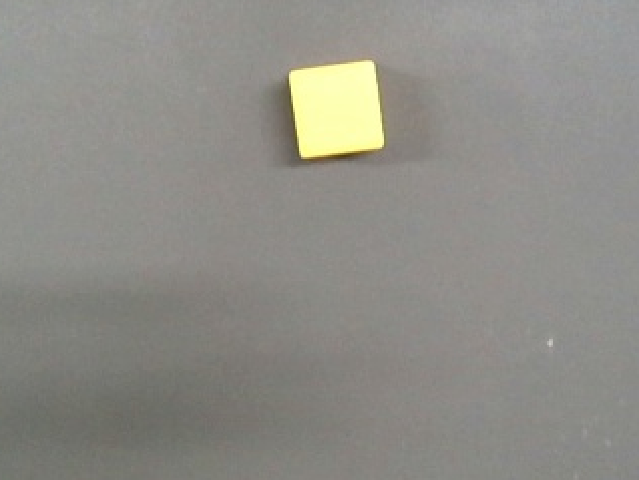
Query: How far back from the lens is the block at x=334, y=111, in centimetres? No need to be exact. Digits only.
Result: 46
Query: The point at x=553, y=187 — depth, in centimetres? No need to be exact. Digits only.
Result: 51
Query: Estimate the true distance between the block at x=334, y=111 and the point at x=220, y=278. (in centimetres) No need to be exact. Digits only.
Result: 15
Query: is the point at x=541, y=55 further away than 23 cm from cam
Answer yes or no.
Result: Yes.
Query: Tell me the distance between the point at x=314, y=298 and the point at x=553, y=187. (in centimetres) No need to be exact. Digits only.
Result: 17
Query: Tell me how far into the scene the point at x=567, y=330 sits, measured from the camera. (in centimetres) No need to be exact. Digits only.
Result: 53
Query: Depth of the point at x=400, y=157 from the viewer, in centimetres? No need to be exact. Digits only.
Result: 51
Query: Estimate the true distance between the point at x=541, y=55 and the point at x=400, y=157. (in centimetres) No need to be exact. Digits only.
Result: 11
